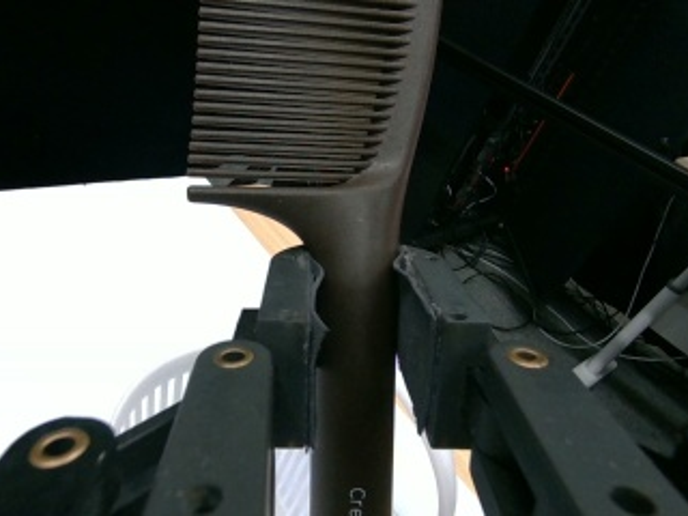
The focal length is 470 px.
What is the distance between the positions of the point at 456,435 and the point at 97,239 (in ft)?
1.200

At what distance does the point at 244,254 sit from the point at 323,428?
338 millimetres

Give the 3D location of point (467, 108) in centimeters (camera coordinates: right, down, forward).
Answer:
(37.1, -45.2, 143.4)

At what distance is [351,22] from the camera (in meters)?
0.088

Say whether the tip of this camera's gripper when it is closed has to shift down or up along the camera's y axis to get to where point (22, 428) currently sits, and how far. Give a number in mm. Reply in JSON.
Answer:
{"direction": "down", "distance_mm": 86}

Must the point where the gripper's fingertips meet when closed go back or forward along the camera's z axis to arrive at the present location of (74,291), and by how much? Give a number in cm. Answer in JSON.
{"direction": "forward", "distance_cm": 20.9}

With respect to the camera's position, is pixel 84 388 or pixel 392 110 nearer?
pixel 392 110

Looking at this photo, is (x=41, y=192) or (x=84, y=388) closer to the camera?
(x=84, y=388)

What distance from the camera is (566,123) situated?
881 millimetres

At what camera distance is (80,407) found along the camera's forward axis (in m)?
0.260

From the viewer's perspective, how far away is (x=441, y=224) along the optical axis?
5.738 feet

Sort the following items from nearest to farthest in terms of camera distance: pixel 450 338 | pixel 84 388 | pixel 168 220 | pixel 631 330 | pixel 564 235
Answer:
pixel 450 338, pixel 84 388, pixel 168 220, pixel 631 330, pixel 564 235

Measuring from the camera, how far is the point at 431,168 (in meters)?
1.555

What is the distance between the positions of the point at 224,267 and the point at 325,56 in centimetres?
32.5

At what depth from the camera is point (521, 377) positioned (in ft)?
0.213

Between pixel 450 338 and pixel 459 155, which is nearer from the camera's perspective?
pixel 450 338

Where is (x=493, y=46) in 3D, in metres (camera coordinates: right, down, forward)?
(0.423, -0.602, 1.350)

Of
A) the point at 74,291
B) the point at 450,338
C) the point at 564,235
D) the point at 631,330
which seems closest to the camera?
the point at 450,338

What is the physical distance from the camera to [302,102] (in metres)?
0.089

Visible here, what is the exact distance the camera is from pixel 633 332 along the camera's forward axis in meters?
1.355

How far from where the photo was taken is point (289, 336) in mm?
71

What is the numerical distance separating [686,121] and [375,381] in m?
1.381

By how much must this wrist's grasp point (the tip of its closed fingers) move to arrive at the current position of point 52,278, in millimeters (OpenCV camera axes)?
(-212, 8, 211)

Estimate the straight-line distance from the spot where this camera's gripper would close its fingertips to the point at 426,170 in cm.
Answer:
150.5

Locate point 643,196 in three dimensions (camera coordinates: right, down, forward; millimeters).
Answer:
(819, -168, 1324)

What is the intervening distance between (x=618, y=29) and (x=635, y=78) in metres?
0.199
